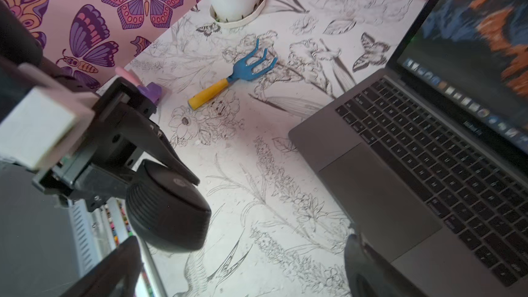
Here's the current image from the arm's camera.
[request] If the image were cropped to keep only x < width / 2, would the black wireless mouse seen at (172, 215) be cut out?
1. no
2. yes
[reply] 1
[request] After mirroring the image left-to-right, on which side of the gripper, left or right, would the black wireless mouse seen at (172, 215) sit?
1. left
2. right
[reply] 2
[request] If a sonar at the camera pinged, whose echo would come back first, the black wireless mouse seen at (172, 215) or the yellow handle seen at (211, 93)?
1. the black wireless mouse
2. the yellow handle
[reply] 1
